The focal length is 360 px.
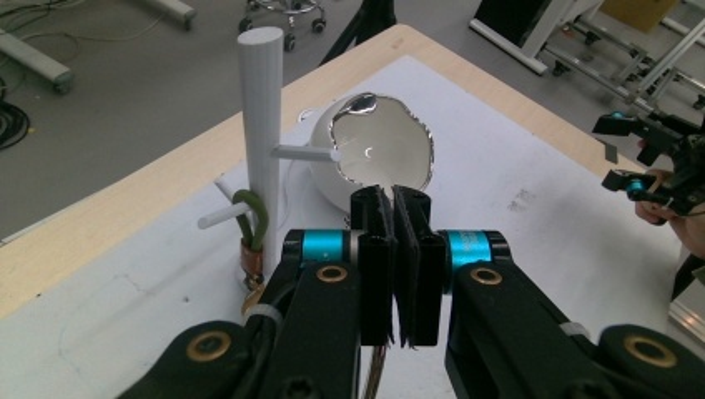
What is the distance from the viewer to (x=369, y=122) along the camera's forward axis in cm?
40.6

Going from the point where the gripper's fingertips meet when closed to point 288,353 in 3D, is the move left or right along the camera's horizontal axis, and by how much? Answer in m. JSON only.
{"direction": "left", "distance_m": 0.020}

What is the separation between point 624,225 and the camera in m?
0.500

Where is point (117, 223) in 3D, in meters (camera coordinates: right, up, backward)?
(-0.246, -0.027, -0.377)

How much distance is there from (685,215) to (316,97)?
0.467 metres

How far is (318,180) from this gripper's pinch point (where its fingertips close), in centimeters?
26.5

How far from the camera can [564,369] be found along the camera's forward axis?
49 mm

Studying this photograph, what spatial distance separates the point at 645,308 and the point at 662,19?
10.244 feet

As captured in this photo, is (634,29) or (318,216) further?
(634,29)

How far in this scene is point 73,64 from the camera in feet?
4.237

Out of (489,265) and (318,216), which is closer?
(489,265)

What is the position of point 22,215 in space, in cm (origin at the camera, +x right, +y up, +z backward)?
(-88.3, -4.6, -96.0)

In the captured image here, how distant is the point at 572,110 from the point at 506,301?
2.082 m

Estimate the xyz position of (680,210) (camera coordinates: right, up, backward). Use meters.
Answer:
(0.324, -0.012, -0.351)

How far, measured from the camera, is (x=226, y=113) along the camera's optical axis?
4.283ft

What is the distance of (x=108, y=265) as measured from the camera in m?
0.335

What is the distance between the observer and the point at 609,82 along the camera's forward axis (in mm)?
1816

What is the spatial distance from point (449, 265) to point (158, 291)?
12.89 inches

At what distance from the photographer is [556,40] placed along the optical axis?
7.150 feet

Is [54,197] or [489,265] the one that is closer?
[489,265]

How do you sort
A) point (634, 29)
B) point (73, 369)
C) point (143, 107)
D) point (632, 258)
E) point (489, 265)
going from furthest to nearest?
point (634, 29)
point (143, 107)
point (632, 258)
point (73, 369)
point (489, 265)

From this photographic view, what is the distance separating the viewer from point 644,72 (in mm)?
1981

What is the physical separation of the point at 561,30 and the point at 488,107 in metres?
2.210

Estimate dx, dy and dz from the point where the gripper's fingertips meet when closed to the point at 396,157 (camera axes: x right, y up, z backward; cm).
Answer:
(4.2, 5.4, -30.6)

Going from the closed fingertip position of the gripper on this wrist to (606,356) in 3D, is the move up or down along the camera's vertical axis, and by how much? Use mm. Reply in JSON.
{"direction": "down", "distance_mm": 18}

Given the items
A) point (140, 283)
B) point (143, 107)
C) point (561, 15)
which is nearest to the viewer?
point (140, 283)

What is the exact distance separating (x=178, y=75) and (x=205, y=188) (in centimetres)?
117.3
